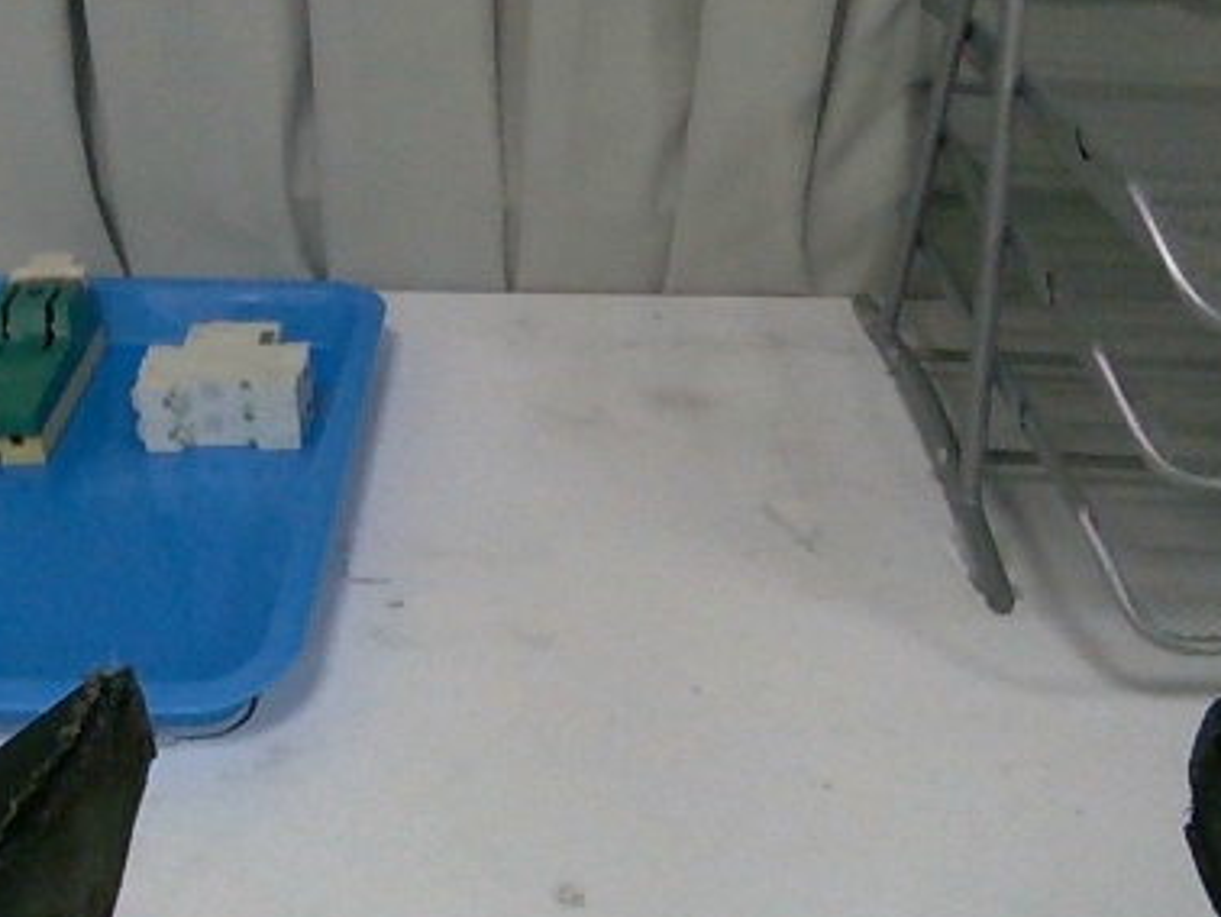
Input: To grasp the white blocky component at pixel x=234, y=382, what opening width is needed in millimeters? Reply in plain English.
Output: roughly 80 millimeters
